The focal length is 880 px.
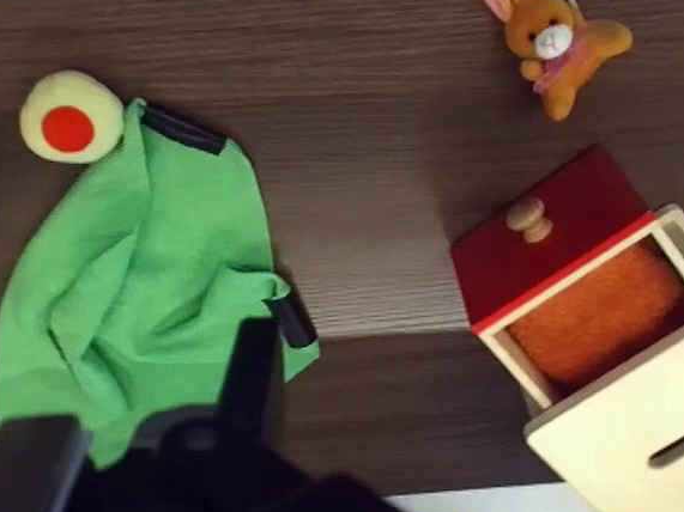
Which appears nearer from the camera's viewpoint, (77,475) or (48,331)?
(77,475)

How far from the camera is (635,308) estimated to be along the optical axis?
0.529 meters

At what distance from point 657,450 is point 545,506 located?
4.236 feet

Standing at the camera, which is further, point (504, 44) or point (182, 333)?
point (182, 333)

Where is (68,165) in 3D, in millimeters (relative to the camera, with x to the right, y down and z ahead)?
(-162, -54, 528)

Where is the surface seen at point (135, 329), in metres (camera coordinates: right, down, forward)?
(-0.134, 0.048, 0.579)

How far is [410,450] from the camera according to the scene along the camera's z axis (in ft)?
2.230

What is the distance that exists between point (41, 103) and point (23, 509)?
1.363 ft

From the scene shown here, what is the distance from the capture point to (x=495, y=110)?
1.714 ft

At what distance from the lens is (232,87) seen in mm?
508

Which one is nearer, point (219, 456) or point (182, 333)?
point (219, 456)

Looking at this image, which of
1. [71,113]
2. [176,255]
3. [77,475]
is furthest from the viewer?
[176,255]

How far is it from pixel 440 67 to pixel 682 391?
0.788 feet

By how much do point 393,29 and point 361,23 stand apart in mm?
19

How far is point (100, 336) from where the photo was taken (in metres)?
0.577

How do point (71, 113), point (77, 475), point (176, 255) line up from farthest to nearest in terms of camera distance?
point (176, 255), point (71, 113), point (77, 475)

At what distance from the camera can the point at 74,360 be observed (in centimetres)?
56.9

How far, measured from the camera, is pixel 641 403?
521 millimetres

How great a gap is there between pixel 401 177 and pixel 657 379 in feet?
0.639

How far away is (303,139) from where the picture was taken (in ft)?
1.729

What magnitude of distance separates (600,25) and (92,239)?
0.320 m

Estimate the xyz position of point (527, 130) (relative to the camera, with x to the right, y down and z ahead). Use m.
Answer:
(0.113, -0.076, 0.530)

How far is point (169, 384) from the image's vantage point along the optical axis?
2.025 feet
